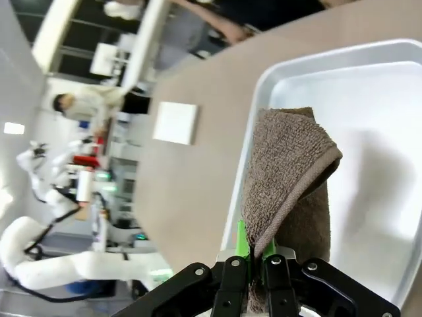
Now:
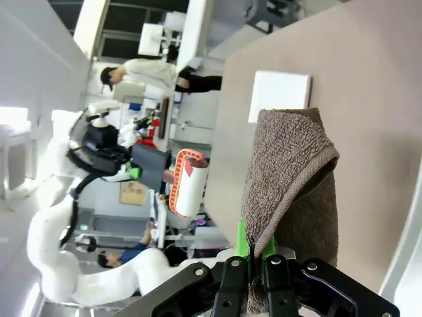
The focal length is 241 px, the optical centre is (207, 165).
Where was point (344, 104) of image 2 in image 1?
[213, 123]
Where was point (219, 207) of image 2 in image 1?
[142, 209]
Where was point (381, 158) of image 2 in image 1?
[228, 159]
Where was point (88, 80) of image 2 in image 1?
[42, 95]
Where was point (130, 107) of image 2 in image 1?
[79, 125]
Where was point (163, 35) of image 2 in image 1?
[117, 56]
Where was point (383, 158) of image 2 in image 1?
[229, 158]
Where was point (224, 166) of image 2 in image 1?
[146, 176]
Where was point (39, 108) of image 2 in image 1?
out of view
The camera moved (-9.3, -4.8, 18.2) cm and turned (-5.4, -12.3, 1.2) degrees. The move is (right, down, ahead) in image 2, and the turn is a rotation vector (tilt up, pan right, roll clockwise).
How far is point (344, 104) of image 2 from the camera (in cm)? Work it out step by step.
Same point in image 1: (213, 123)
Lens distortion: too large to triangulate
Depth ≈ 33.0 cm
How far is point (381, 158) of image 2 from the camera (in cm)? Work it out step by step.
Same point in image 1: (228, 159)
Lens distortion: too large to triangulate
Depth ≈ 26.2 cm
